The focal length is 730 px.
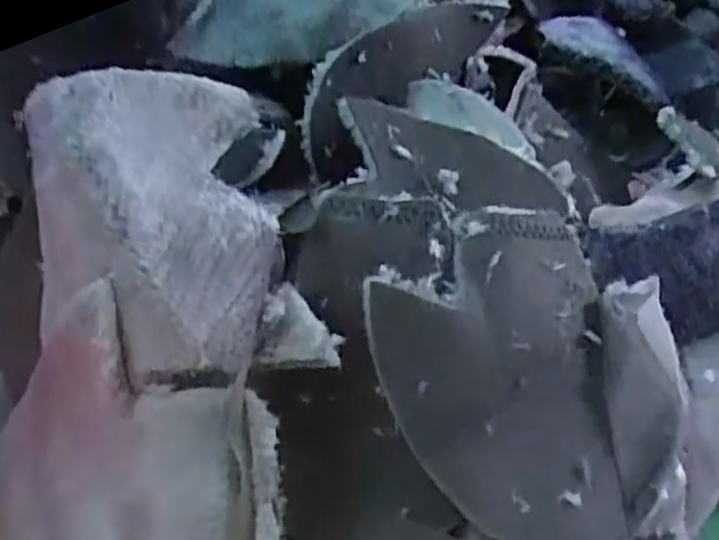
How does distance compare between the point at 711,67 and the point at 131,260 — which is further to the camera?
the point at 711,67

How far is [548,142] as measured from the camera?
65.4 centimetres

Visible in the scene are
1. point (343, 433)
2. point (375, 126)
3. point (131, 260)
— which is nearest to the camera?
point (131, 260)

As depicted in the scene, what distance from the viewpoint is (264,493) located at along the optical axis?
0.34 m

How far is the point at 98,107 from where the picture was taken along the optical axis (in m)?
0.40

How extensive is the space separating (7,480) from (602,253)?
38.7 cm

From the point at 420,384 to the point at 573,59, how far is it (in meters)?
0.40

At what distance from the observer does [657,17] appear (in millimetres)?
752

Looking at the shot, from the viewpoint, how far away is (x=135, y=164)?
0.40 meters

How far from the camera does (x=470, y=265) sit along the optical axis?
17.79 inches

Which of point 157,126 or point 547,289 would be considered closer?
point 157,126

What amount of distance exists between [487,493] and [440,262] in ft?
0.46

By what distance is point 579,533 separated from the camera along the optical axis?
0.42 metres

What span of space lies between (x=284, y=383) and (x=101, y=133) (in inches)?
6.80

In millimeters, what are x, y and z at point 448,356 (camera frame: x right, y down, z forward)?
(53, 51, 437)

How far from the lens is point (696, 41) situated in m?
0.74

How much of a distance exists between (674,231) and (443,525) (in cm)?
27.9

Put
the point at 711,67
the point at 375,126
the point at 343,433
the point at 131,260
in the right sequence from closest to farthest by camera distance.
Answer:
the point at 131,260 < the point at 343,433 < the point at 375,126 < the point at 711,67

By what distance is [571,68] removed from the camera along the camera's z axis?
68.6 cm

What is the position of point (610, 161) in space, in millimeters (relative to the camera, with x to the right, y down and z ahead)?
(235, -101, 689)

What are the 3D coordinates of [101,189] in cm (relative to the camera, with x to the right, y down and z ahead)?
(-13.6, -4.2, 38.6)

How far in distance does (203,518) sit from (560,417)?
223 millimetres

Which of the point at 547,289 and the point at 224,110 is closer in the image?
the point at 224,110
